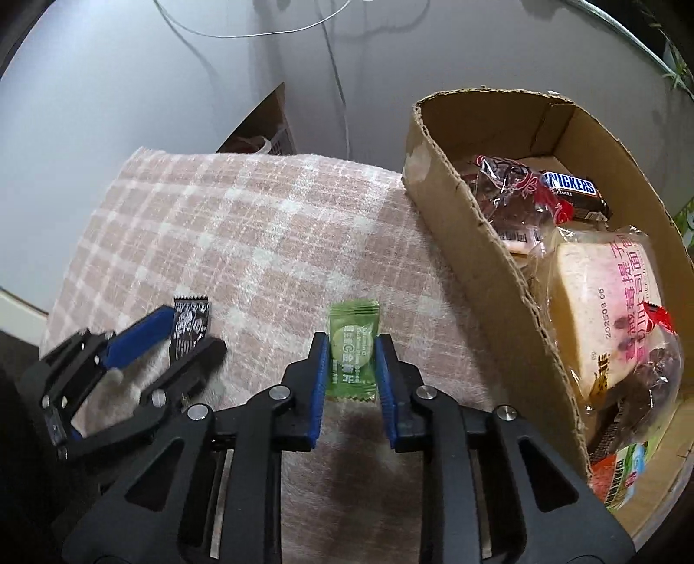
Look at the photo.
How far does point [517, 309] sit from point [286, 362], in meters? 0.101 m
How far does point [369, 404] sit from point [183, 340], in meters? 0.101 m
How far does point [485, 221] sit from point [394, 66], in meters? 0.474 m
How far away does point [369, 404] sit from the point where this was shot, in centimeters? 10.9 cm
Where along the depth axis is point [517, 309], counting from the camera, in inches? 3.1 in
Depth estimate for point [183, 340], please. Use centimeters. 12.1 cm
